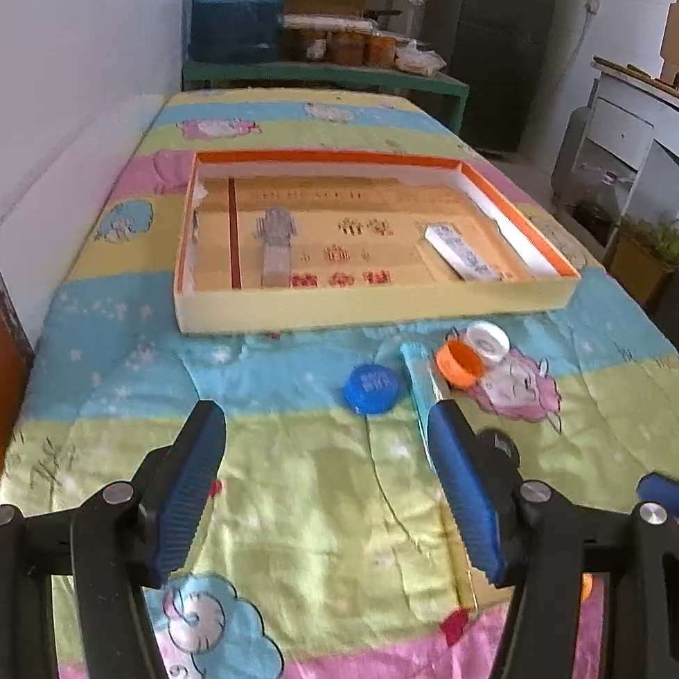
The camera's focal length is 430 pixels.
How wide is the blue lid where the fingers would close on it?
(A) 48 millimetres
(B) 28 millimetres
(B) 28 millimetres
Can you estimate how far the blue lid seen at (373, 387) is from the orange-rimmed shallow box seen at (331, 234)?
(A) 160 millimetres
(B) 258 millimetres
(A) 160 millimetres
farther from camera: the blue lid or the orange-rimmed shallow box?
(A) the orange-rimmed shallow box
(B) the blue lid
(A) the orange-rimmed shallow box
